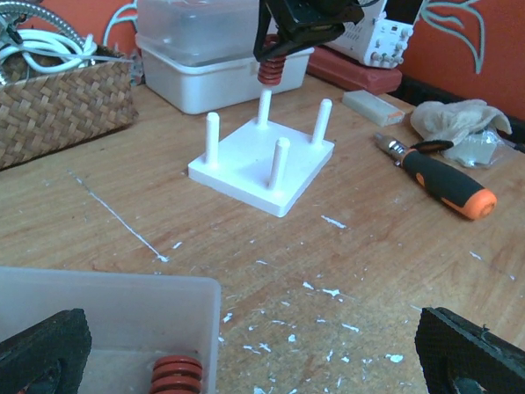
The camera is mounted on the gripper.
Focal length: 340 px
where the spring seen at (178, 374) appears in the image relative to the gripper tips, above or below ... below
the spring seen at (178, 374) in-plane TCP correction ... left 4.2 cm; down 9.8 cm
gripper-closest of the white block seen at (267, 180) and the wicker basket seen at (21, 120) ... the white block
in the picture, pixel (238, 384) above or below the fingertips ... below
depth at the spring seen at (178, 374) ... 19.2 cm
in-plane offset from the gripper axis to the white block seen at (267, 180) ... right 1.6 cm; down 6.6 cm
